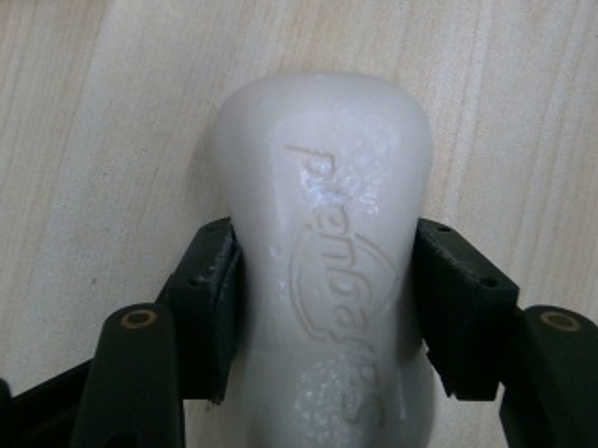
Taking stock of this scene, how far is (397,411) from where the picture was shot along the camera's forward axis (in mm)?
73

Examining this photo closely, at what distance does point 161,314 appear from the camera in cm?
6.6

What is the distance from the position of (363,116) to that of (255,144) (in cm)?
2.2

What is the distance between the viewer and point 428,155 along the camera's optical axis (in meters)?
0.086

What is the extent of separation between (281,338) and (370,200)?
3.0cm

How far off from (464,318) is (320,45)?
83mm

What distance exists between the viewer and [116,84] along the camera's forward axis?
0.359ft

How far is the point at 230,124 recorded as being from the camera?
82 millimetres

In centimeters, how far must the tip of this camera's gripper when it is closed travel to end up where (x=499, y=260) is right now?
5.2

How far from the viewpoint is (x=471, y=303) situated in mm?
69

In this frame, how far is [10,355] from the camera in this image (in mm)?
105

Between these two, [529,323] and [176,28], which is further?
[176,28]

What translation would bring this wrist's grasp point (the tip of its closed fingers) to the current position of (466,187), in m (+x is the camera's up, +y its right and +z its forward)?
(0.018, 0.041, 0.004)

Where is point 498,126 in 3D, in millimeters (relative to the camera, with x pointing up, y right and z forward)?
(28, 58, 119)

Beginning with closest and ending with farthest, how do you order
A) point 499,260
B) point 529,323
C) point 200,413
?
1. point 529,323
2. point 200,413
3. point 499,260

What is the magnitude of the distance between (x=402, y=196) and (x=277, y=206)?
2.5 cm

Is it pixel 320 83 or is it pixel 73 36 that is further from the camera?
pixel 73 36

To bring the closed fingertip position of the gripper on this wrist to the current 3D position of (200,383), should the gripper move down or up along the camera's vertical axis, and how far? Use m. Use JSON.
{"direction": "down", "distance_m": 0.021}

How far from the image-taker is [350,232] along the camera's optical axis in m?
0.075

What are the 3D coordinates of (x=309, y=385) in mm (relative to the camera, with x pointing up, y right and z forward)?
(-28, 2, 71)

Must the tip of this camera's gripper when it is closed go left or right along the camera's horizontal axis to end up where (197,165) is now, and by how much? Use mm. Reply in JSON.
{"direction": "left", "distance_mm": 34}

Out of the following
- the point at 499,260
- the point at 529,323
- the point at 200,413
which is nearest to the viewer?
the point at 529,323

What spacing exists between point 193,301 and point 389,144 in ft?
0.153

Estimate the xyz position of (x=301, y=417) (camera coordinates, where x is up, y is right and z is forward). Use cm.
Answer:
(-3.4, 0.0, 7.0)

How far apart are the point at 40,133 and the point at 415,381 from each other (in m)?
0.111

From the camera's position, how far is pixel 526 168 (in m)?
0.119
